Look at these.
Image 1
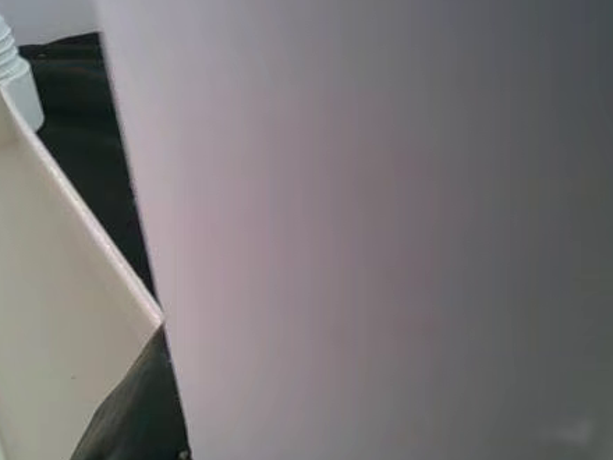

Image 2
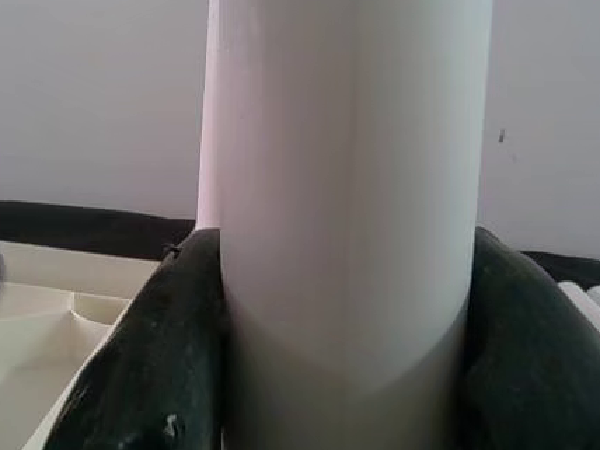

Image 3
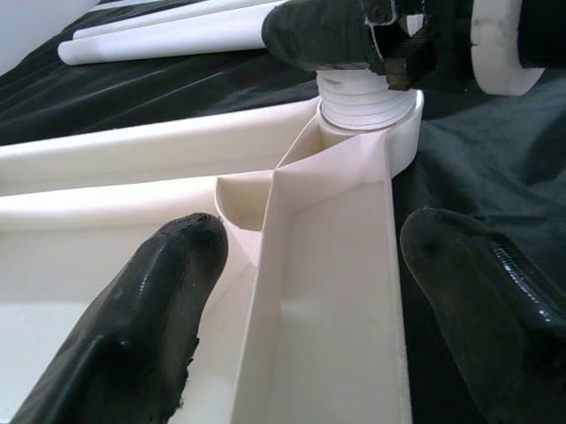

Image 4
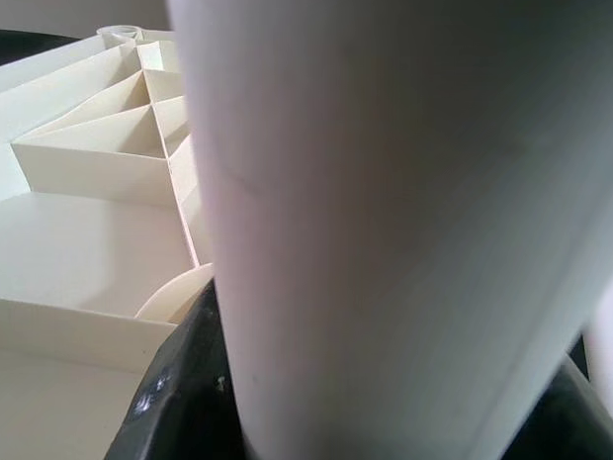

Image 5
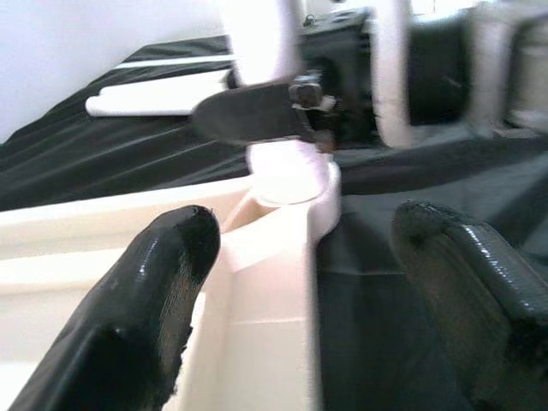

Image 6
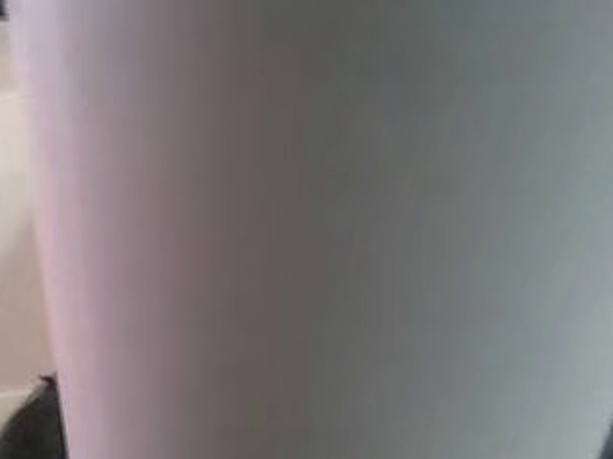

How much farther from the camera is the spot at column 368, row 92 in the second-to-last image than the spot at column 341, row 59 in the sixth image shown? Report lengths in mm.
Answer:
85 mm
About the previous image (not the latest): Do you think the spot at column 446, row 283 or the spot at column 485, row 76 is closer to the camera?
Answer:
The spot at column 446, row 283
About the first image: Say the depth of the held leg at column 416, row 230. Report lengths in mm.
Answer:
45 mm
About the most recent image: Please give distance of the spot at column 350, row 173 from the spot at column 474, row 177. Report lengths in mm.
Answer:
7 mm
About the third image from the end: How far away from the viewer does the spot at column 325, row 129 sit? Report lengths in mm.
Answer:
44 mm
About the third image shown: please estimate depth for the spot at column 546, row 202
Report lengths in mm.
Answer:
186 mm
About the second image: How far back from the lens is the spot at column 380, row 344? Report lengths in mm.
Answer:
64 mm
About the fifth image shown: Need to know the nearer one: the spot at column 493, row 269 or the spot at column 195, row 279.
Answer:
The spot at column 493, row 269
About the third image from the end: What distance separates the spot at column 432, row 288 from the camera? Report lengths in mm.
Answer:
48 mm
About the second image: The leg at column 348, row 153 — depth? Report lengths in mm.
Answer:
60 mm
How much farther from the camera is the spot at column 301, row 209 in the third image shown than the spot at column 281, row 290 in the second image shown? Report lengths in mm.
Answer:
130 mm
